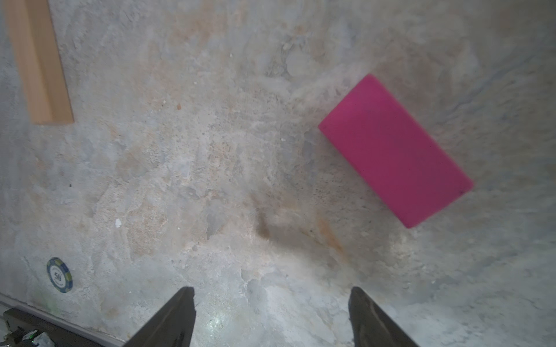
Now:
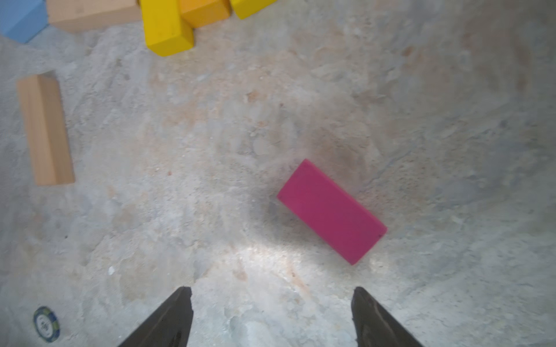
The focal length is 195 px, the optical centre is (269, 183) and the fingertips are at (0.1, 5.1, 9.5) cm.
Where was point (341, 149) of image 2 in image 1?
[417, 60]
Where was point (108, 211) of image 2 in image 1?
[111, 156]
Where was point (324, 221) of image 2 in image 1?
[383, 162]
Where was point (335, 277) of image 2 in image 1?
[385, 239]
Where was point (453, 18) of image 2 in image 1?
out of view
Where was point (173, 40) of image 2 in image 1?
out of view
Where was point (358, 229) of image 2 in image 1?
[430, 177]
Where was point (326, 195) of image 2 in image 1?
[391, 123]
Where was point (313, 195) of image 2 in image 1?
[370, 125]
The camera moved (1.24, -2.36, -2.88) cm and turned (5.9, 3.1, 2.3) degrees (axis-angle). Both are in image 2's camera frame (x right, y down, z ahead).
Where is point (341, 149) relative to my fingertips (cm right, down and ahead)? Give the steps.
Same point in image 1: (417, 60)
Lens distortion: small
Without the rotation = (417, 60) rotated by (-5.9, -3.1, -2.3) degrees = (389, 85)
Shift in y = 85 - 149 = -64 px
Pixels from centre = 85 - 183 = -98 px
Depth = (focal length × move down - pixels from centre × move ahead) / shift = (195 × (-2.36) - (-98) × (-2.88)) / (-64) = (-460.2 - 282.24) / (-64) = -742.44 / (-64) = 11.6 cm
Right of the camera = (x - centre x) × depth / focal length = (341 - 269) × 11.6 / 195 = 4.3 cm
Down from the camera = (y - centre y) × depth / focal length = (149 - 183) × 11.6 / 195 = -2.0 cm
Offset = (right, down, depth) - fingertips = (4.3, -2.0, 11.6) - (0.1, 5.1, 9.5) = (4.2, -7.1, 2.1) cm
If I closed now, would that point be between the fingertips? no
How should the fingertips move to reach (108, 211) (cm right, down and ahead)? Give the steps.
Same point in image 1: (111, 156)
Lens distortion: small, but non-square pixels can throw off triangulation
Depth ≈ 18.1 cm
Right of the camera ≈ -14.9 cm
Down from the camera ≈ 2.4 cm
Offset = (right, down, depth) - fingertips = (-14.9, 2.4, 18.1) - (0.1, 5.1, 9.5) = (-15.0, -2.7, 8.6) cm
If I closed now, would that point be between the fingertips? no
